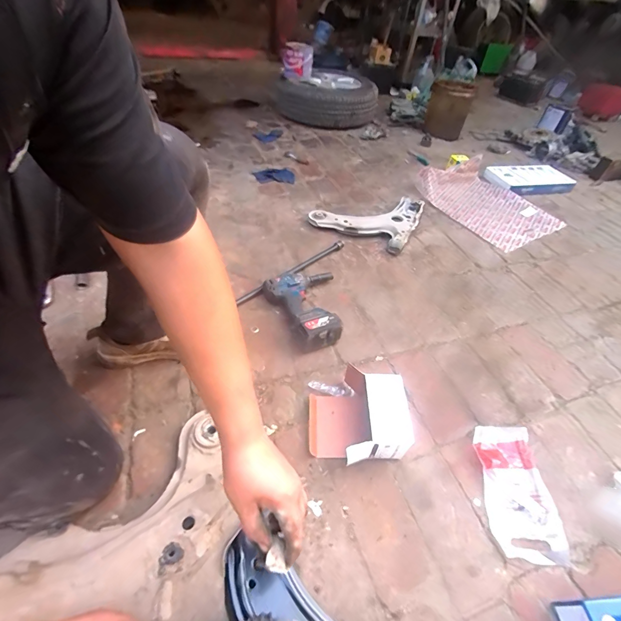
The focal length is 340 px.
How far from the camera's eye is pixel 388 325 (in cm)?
94.4

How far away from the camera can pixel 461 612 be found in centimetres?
53.6

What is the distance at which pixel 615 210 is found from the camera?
4.752 feet

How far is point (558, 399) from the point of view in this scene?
803mm

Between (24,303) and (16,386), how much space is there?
0.349 ft

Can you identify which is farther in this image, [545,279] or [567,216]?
[567,216]

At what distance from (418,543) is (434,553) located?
28 mm

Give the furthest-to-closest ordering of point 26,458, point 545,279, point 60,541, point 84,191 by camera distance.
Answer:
point 545,279
point 60,541
point 26,458
point 84,191

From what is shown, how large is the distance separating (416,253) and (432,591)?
93.4 centimetres

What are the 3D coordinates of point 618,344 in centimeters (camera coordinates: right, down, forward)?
(84.1, 9.2, 92.8)

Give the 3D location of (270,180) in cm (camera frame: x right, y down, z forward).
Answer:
(-17.1, -55.2, 144.0)

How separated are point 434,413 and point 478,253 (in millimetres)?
708

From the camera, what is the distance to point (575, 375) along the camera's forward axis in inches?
33.83

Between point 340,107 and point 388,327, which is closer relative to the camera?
point 388,327

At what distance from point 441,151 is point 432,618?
75.15 inches

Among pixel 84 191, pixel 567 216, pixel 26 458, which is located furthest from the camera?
pixel 567 216

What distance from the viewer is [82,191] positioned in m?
0.300

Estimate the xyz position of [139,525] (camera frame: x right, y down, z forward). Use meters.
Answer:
(-0.271, 0.340, 0.537)

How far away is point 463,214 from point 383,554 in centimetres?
125.2

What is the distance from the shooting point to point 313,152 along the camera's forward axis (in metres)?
1.709

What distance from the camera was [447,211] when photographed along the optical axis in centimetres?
140.5

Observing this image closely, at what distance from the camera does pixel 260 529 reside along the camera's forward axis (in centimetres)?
38.5

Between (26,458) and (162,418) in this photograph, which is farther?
(162,418)
